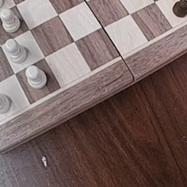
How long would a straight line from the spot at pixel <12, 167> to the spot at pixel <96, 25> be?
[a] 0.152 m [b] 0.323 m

a

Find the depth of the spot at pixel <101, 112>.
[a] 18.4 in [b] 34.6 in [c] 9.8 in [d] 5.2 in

c

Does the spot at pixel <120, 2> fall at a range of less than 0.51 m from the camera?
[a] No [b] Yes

b

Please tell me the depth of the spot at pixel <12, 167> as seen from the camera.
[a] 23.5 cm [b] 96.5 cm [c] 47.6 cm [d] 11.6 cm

a

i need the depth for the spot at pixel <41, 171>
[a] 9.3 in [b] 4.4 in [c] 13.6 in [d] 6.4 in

a

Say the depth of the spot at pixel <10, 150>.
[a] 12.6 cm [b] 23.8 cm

b

